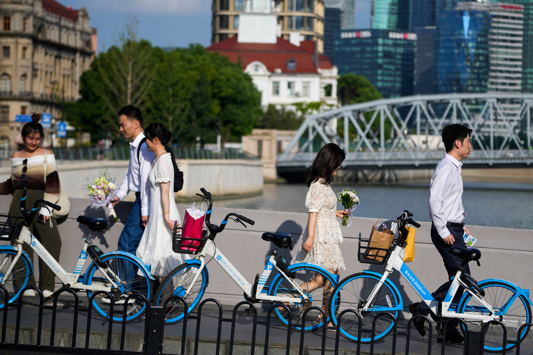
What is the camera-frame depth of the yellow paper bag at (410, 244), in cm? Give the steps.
Edges: (410, 227), (408, 262)
Physical size parallel to the image plane ≈ 28.7 cm
Size in pixels = √((410 - 408)² + (262 - 227)²) = 35 px
Focal length ≈ 1240 px
Distance from the camera = focal length × physical size / size in pixels = 1240 × 28.7 / 35 = 1016.8 cm
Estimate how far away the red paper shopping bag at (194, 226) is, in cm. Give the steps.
Edges: (194, 201), (187, 250)
Physical size parallel to the image plane ≈ 39.8 cm
Size in pixels = √((194 - 187)² + (250 - 201)²) = 49 px
Distance from the camera = focal length × physical size / size in pixels = 1240 × 39.8 / 49 = 1007.2 cm
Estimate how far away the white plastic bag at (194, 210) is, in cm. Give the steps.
Edges: (190, 215), (203, 203)
Physical size parallel to the image plane ≈ 15.2 cm
Size in pixels = √((203 - 190)² + (215 - 203)²) = 18 px
Distance from the camera = focal length × physical size / size in pixels = 1240 × 15.2 / 18 = 1047.1 cm
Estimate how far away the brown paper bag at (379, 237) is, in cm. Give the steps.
Edges: (378, 220), (367, 257)
Physical size parallel to the image plane ≈ 31.4 cm
Size in pixels = √((378 - 367)² + (257 - 220)²) = 39 px
Distance from the camera = focal length × physical size / size in pixels = 1240 × 31.4 / 39 = 998.4 cm
